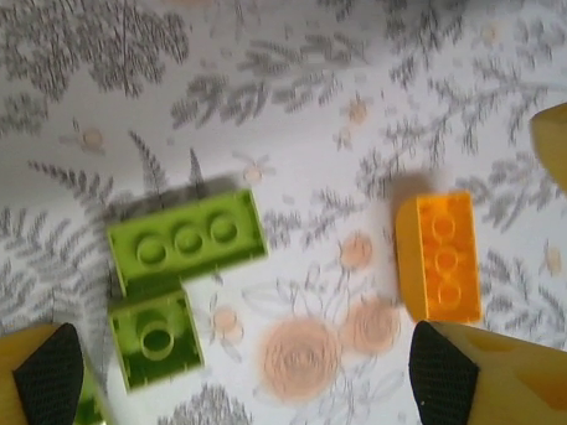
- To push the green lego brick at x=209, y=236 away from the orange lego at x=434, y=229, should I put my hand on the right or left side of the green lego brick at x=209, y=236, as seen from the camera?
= right
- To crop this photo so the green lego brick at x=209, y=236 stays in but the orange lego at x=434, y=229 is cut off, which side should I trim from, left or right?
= right
